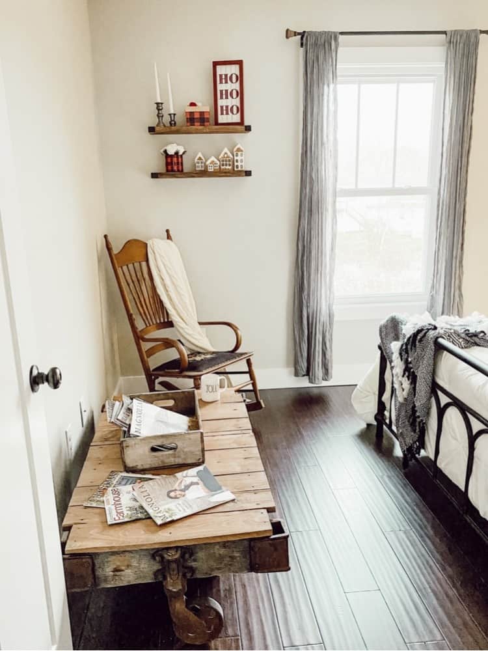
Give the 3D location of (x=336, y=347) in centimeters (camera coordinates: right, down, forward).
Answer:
(66, 16, 396)

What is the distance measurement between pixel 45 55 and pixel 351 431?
2449 millimetres

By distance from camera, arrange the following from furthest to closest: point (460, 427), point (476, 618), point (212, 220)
1. point (212, 220)
2. point (460, 427)
3. point (476, 618)

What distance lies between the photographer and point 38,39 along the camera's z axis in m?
2.08

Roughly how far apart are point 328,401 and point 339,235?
3.77 feet

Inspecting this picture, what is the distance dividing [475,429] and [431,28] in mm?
2648

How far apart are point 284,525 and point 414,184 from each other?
2543 millimetres

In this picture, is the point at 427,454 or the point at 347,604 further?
the point at 427,454

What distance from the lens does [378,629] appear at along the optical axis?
182 centimetres

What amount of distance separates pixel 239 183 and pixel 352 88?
0.97 m

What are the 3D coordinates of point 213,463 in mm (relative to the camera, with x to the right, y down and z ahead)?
(-113, 501, 2018)

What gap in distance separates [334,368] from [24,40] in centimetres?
283

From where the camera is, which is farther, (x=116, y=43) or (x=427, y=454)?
(x=116, y=43)

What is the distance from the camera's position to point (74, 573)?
1.61m

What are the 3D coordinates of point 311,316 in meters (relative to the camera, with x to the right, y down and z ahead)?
(0.46, -0.06, 3.76)

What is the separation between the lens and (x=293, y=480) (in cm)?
274

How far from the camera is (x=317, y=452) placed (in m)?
3.01

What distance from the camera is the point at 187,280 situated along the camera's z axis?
362 centimetres

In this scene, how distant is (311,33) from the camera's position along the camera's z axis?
336cm

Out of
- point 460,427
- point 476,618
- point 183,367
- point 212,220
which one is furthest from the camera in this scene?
point 212,220

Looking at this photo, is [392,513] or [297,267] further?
[297,267]

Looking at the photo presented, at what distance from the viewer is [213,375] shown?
266cm

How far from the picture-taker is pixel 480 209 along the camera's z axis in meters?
3.76
